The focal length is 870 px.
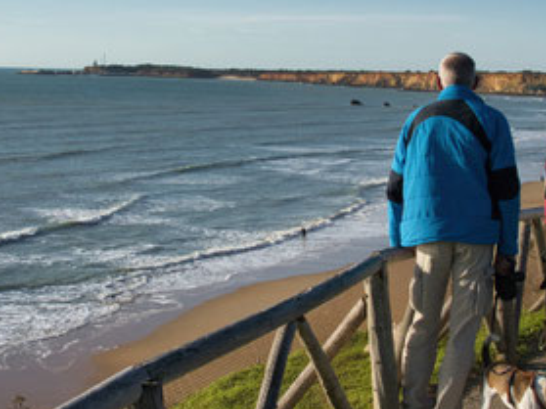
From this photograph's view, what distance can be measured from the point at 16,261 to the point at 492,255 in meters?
15.0

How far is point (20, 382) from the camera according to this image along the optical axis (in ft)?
35.6

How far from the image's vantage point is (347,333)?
519cm

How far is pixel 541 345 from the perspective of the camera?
6.87 metres

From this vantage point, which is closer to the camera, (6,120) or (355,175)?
(355,175)

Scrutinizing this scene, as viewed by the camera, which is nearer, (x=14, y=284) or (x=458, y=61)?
(x=458, y=61)

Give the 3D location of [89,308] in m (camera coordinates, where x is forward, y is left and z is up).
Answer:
(14.49, 3.09, -1.75)

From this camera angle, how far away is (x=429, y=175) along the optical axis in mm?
4450

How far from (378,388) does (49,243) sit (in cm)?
1619

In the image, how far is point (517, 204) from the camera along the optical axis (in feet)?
15.4

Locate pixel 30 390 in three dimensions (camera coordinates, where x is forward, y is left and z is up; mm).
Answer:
(10576, 2987, -2289)

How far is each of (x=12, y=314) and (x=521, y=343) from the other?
31.0 ft

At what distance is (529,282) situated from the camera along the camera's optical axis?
14.2 meters

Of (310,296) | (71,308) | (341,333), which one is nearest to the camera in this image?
(310,296)

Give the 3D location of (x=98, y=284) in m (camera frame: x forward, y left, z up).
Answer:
(16.16, 3.26, -1.51)

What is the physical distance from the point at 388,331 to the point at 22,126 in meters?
54.2

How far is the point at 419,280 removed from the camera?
4528mm

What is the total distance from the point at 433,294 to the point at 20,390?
7.46 m

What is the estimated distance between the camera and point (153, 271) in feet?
56.9

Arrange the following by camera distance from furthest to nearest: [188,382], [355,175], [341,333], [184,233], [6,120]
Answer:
[6,120] > [355,175] > [184,233] > [188,382] > [341,333]

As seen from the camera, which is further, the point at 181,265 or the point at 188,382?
the point at 181,265

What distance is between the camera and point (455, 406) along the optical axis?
180 inches

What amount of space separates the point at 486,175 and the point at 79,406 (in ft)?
8.36
